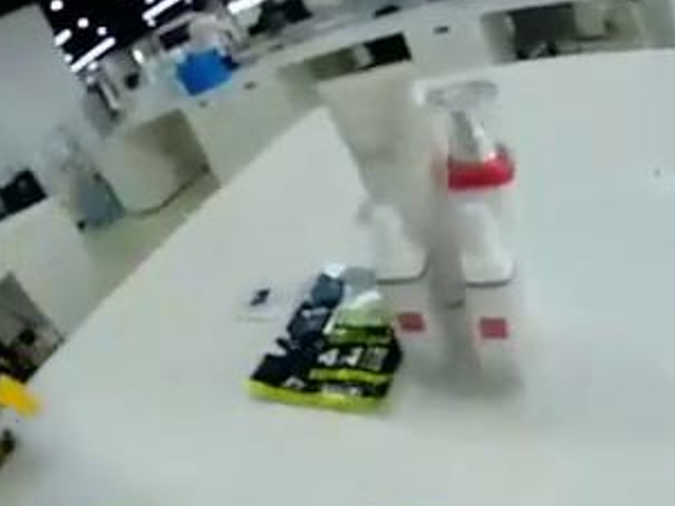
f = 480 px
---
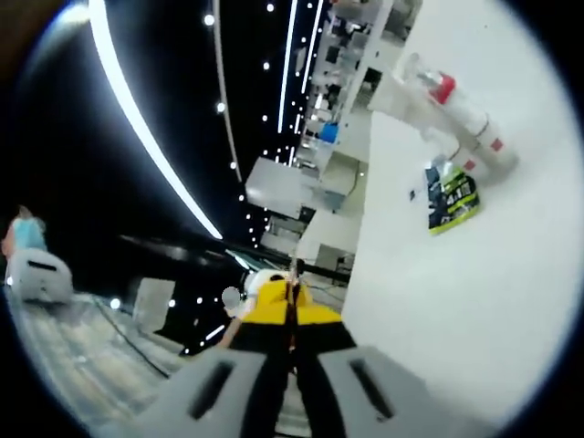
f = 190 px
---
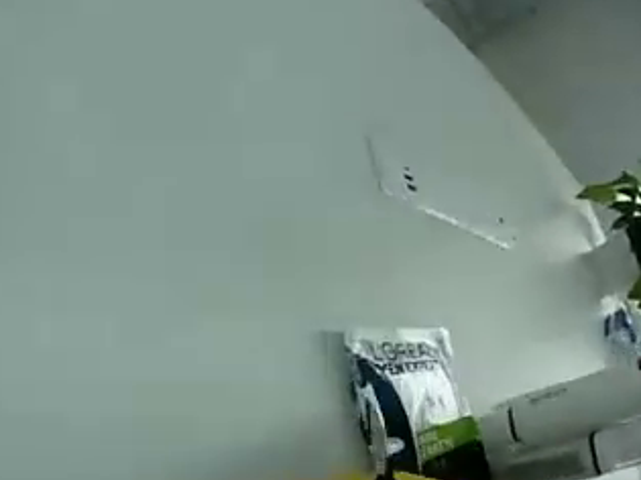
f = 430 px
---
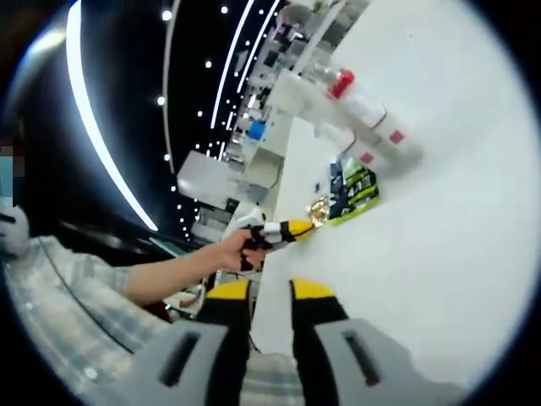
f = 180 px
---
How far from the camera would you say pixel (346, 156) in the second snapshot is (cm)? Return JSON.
{"value_cm": 362.2}
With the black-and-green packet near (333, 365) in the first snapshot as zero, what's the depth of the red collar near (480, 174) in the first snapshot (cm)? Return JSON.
{"value_cm": -10.2}
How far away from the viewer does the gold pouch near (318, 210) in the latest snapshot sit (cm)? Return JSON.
{"value_cm": 36.8}
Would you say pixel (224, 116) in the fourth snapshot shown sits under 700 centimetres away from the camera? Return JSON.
{"value": true}
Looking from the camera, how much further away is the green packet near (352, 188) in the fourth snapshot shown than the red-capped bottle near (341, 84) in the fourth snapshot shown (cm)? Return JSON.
{"value_cm": 12.9}
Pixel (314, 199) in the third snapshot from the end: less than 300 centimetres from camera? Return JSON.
{"value": false}
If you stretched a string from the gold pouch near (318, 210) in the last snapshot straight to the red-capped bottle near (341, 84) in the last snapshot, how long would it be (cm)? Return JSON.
{"value_cm": 26.6}
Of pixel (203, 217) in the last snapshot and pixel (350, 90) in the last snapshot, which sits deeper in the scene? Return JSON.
{"value": "pixel (203, 217) in the last snapshot"}
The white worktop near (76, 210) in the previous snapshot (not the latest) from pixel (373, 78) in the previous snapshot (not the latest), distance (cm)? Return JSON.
{"value_cm": 32.8}
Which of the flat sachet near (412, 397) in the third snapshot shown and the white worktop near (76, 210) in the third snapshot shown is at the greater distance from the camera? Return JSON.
{"value": "flat sachet"}
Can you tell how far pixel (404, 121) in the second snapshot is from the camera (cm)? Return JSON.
{"value_cm": 18.3}
